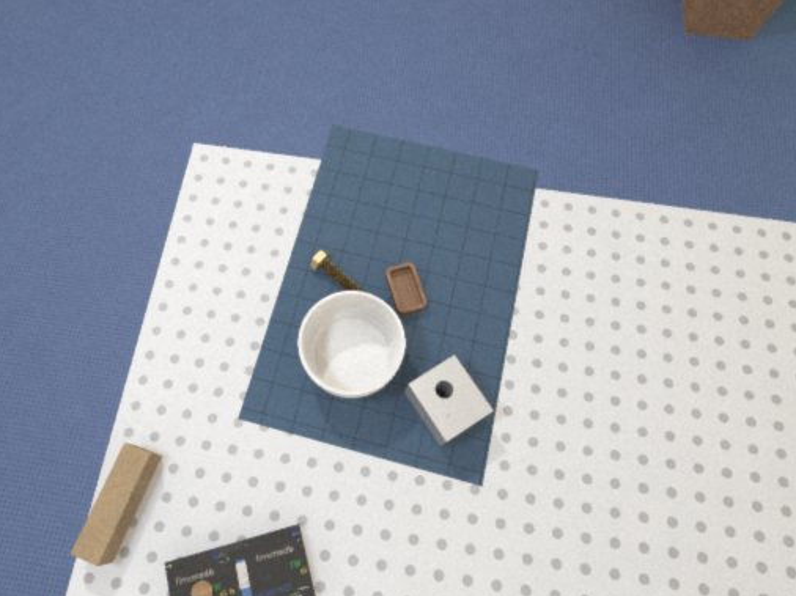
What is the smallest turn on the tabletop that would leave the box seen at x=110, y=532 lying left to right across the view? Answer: around 71°
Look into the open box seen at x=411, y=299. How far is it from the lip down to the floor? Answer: around 1.3 centimetres
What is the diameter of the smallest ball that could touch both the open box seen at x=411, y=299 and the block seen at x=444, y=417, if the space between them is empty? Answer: around 9.2 centimetres
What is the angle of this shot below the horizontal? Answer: around 71°
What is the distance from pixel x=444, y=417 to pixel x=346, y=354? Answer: around 18.0 centimetres
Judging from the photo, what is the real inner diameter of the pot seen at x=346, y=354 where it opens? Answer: around 14.1 centimetres
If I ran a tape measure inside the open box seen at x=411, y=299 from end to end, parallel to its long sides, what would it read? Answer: around 6.6 centimetres
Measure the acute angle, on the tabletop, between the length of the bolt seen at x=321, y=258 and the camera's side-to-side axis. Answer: around 41°
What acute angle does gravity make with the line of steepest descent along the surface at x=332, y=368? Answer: around 90°
